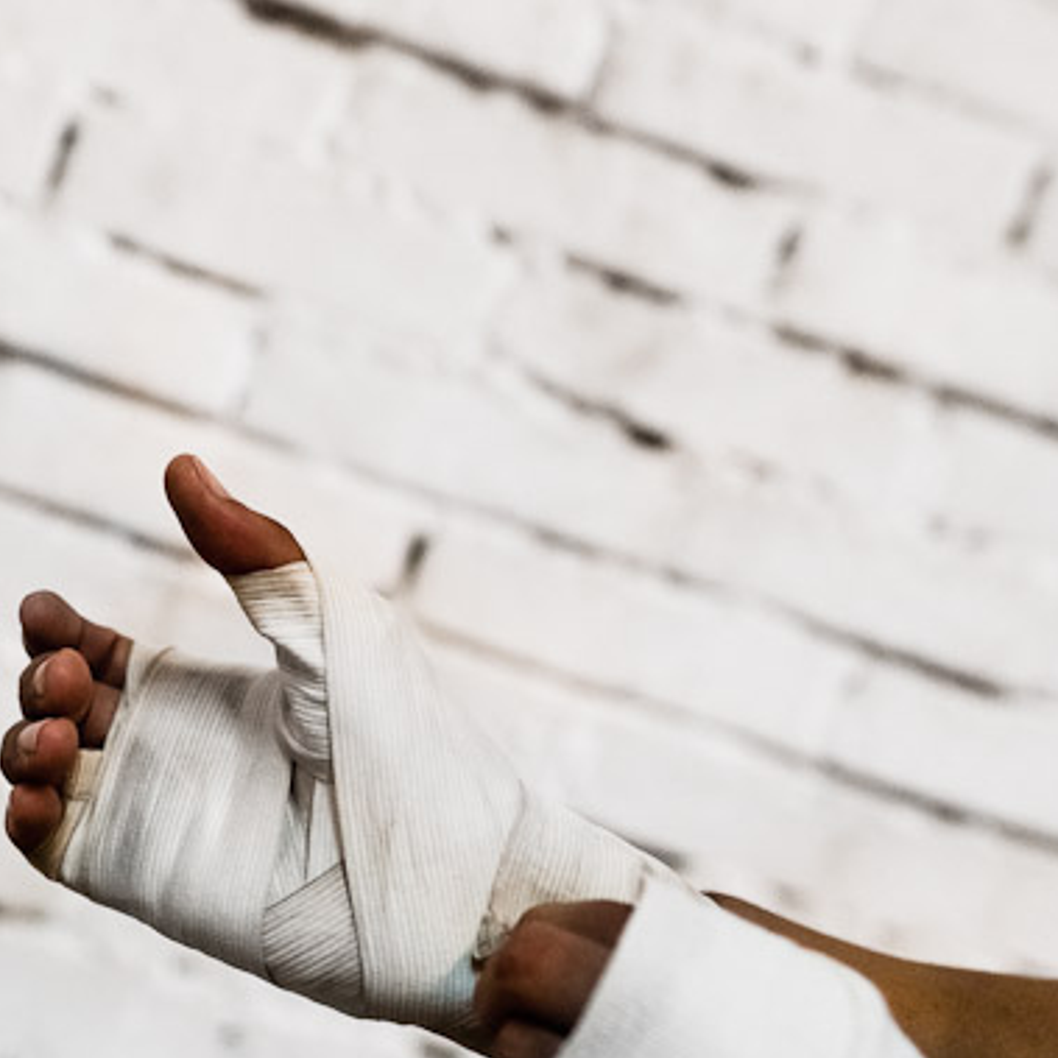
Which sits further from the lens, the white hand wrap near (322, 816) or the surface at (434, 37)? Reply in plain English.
The surface at (434, 37), it's more distant.
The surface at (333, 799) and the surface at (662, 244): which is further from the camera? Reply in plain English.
I'd go with the surface at (662, 244).
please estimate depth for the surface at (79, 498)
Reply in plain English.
Roughly 27.6 inches from the viewpoint.
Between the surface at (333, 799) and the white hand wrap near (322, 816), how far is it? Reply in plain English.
0.4 inches or so.
